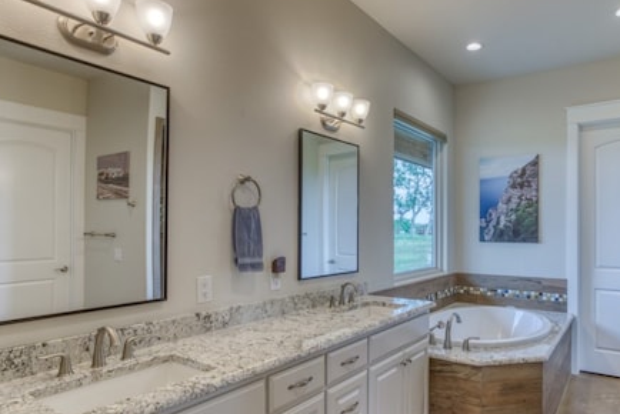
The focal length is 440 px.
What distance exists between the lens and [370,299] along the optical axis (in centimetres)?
277

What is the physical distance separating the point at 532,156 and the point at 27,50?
3762 mm

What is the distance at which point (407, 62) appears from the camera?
11.7ft

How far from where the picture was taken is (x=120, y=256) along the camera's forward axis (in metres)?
1.69

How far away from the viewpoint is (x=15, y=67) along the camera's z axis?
4.87 ft

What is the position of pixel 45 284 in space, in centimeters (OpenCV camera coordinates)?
(-83, 25, 151)

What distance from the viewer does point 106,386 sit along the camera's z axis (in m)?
1.45

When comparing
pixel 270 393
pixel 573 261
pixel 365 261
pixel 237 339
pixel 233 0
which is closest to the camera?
pixel 270 393

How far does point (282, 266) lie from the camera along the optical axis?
228 cm

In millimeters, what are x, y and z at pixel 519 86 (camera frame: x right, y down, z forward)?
(1981, -1139, 4010)

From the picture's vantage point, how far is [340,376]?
6.08ft

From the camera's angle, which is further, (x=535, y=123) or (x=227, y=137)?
(x=535, y=123)

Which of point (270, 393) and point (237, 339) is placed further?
point (237, 339)

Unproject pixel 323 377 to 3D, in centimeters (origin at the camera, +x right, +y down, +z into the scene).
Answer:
(6, 69, 176)

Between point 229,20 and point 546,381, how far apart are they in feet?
8.87

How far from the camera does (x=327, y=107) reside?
2.64 m

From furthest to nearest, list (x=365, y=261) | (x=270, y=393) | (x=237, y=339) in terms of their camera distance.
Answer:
(x=365, y=261) > (x=237, y=339) > (x=270, y=393)

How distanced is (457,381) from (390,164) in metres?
1.60

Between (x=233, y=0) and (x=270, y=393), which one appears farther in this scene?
(x=233, y=0)

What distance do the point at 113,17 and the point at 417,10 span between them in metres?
2.03

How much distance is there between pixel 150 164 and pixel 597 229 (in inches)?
143

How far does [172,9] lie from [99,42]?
0.34 metres

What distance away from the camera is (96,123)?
1.67 meters
